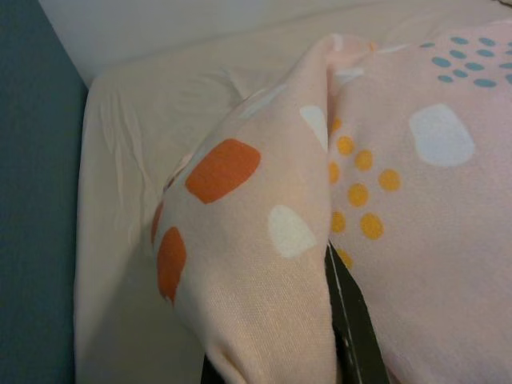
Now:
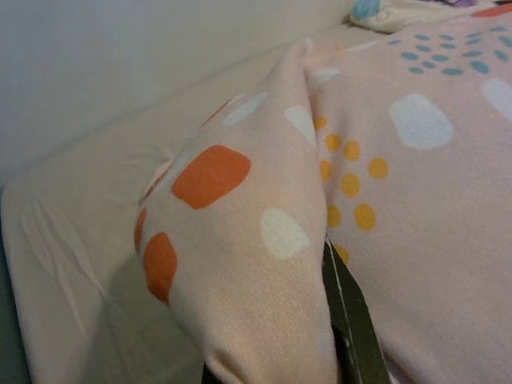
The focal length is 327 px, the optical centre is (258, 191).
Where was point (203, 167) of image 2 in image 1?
moved
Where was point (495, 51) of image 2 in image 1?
out of view
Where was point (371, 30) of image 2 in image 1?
out of view
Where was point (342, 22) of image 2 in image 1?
out of view
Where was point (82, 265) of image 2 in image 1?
[137, 153]
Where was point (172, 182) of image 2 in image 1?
moved
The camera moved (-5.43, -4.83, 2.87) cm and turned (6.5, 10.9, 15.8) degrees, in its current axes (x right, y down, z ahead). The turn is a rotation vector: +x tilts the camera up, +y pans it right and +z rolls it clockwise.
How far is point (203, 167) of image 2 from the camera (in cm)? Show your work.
Same point in image 1: it moved, so can't triangulate
Depth by eye ≈ 9.3 cm
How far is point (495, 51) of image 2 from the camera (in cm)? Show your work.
Same point in image 1: out of view, so can't triangulate
Depth by eye ≈ 12.6 cm
